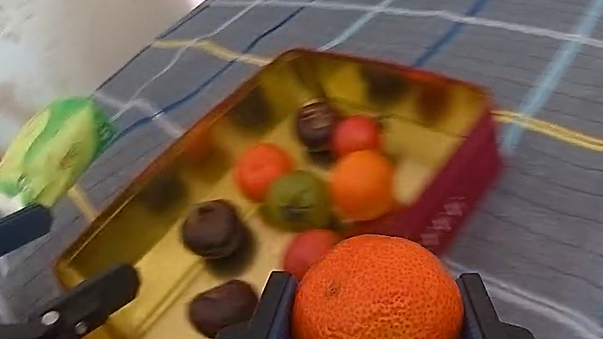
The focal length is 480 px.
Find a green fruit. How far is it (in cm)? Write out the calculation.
Pixel: (299, 203)
Opposite edges: (265, 201), (329, 201)
Apparent size = 329 - 265 = 64 px
True size ~ 3.7 cm
Distance = focal length * true size / apparent size = 480 * 3.7 / 64 = 27.8 cm
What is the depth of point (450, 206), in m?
0.232
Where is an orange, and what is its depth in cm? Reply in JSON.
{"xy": [377, 308], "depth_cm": 9.4}
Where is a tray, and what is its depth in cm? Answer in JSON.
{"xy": [438, 121], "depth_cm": 30.0}
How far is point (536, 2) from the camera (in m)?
0.398
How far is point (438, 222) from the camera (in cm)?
22.7
